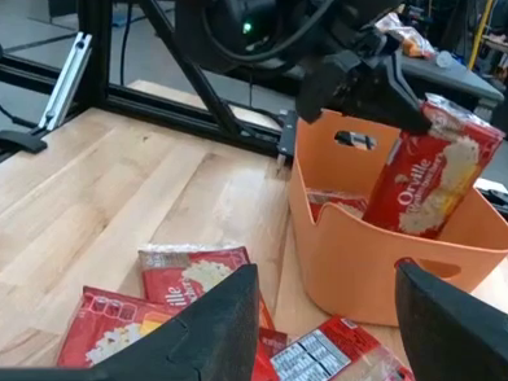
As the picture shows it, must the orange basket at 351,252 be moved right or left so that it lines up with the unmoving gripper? left
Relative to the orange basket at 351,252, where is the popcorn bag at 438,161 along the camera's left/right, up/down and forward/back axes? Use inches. right by 3.2, then up by 3.1, then forward by 0.9
